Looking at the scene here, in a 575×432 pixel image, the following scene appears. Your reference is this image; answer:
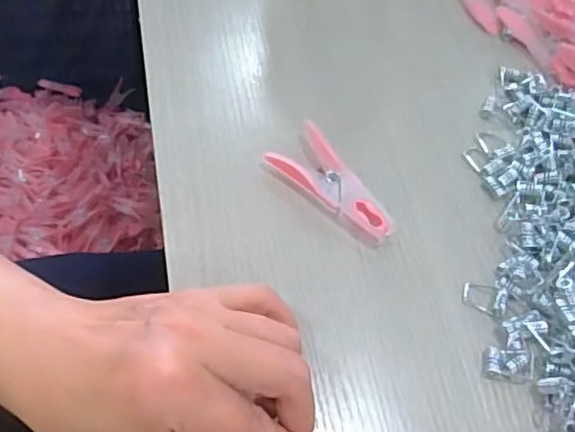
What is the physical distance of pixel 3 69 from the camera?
3.807 feet

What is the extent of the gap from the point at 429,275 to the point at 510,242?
0.051 meters

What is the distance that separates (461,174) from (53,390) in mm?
248

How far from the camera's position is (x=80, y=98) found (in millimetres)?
1198

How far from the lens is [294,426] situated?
253 millimetres

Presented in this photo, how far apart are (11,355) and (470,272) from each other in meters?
0.226

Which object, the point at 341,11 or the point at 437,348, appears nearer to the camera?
the point at 437,348

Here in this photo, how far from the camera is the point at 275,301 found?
0.921ft

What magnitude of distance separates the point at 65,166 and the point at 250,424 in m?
0.880

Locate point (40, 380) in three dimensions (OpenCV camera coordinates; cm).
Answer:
(-9.6, 6.4, 23.8)

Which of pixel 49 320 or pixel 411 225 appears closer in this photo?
pixel 49 320

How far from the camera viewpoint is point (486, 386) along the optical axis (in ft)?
0.981

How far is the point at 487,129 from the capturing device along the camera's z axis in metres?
0.378

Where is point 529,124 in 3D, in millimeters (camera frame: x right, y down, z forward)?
(150, -57, 377)

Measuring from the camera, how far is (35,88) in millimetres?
1178

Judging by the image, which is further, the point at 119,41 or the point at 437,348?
the point at 119,41

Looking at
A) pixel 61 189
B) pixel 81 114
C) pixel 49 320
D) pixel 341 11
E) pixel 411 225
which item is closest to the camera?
pixel 49 320

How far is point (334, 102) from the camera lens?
392mm

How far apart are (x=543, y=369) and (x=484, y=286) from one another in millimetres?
50

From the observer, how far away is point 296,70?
1.333ft

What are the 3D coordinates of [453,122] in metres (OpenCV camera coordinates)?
(0.103, -0.058, 0.380)

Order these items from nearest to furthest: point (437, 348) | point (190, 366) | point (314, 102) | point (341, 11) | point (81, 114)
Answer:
point (190, 366), point (437, 348), point (314, 102), point (341, 11), point (81, 114)

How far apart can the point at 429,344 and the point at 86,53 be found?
3.440 feet
